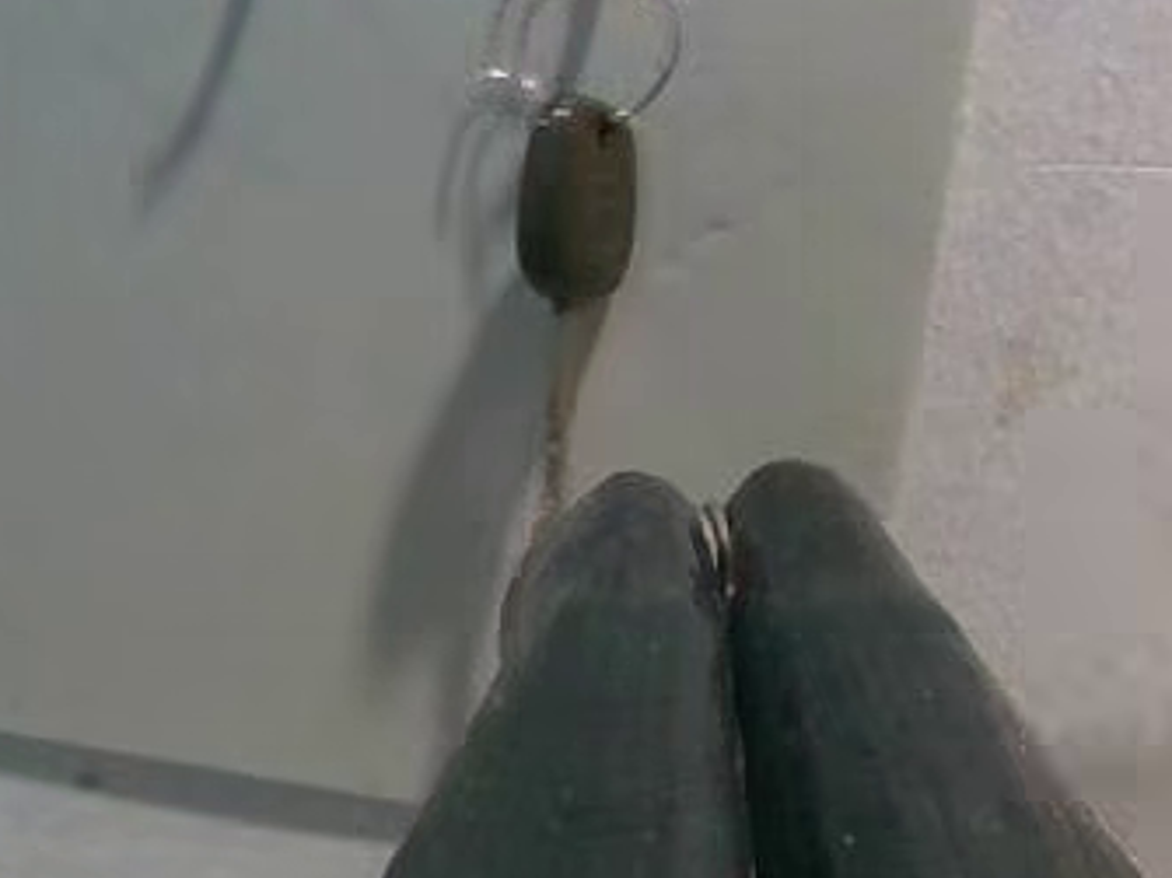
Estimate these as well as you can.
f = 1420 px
true width of the key @ (582, 159) = 2 centimetres
the key @ (582, 159) tip-to-tip length = 3 centimetres
the key @ (582, 159) depth (from camera) = 23 centimetres
